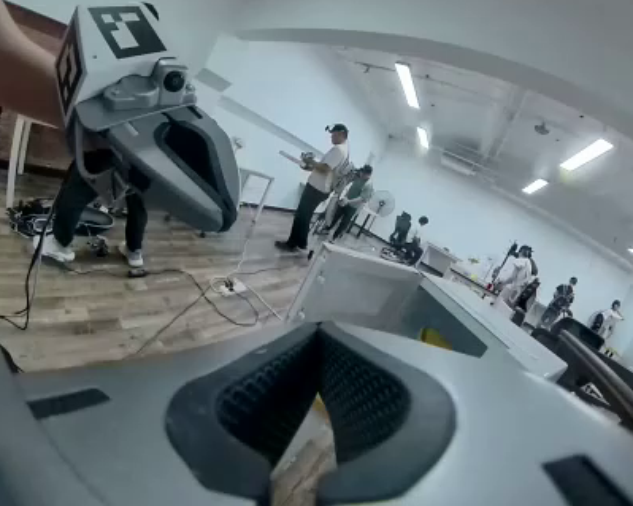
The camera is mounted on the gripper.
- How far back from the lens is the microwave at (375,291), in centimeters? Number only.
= 66.9
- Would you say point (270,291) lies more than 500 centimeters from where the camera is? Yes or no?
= No.
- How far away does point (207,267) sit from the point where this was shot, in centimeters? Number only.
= 201.8
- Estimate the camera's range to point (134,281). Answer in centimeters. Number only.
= 143.7
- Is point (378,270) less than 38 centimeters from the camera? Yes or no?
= No.
